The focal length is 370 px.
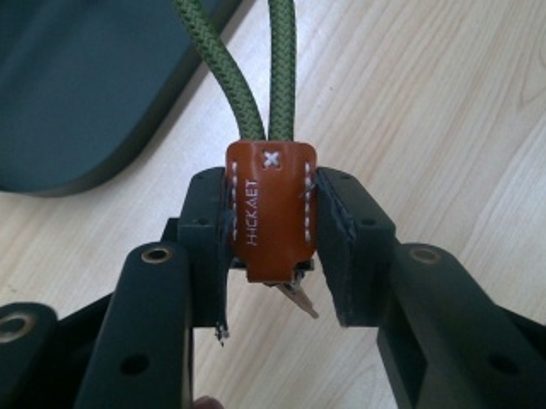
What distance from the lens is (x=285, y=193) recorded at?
0.092 m

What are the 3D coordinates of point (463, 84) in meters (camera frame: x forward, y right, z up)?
(0.236, 0.117, 0.074)

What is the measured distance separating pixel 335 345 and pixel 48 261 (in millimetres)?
182

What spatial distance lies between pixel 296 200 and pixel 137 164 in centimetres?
16.4

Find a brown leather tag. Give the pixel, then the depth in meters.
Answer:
(272, 208), 0.092 meters

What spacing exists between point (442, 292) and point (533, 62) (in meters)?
0.238

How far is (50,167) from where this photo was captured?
0.742 ft

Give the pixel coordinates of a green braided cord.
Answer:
(282, 77)

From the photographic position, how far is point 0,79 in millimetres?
231

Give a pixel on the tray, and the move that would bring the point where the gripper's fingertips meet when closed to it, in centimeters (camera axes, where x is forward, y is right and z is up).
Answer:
[14, 94], offset (11.8, -17.2, 7.4)

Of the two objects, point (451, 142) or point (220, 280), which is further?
point (451, 142)

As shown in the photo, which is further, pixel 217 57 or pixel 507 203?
pixel 507 203

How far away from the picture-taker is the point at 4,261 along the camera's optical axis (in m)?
0.220

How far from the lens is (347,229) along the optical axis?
0.079 m

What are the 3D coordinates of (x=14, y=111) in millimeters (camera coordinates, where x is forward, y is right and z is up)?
(229, -169, 61)

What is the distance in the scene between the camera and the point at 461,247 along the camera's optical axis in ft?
0.746

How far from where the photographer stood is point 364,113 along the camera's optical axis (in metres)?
0.233

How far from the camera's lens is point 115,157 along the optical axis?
0.205m

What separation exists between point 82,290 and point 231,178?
176 mm
